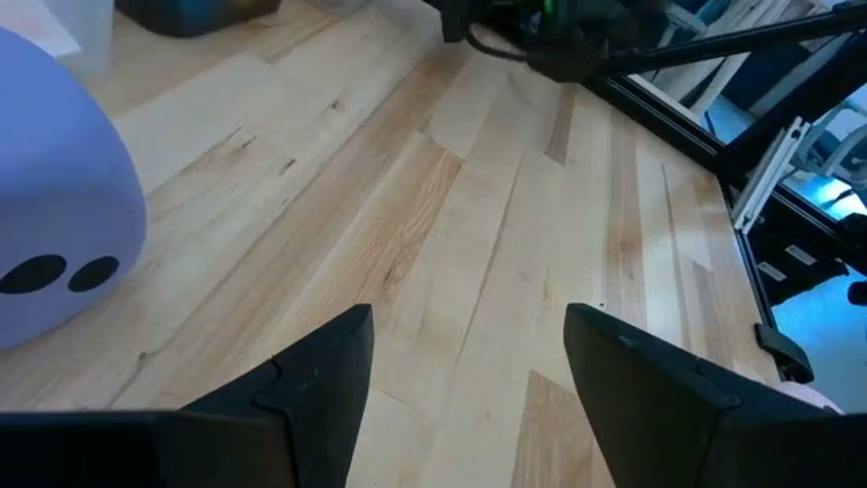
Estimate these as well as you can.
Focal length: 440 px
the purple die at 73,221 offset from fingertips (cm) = left 12.1, up 1.8, forward 3.1
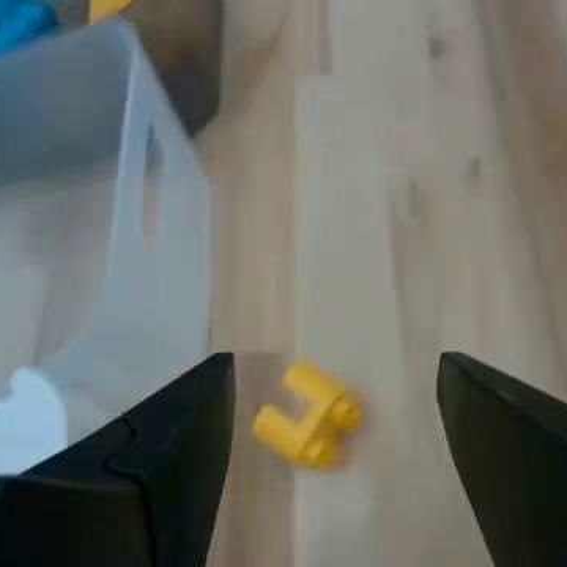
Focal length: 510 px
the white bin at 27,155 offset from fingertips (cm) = left 15.4, up 3.0, forward 18.0
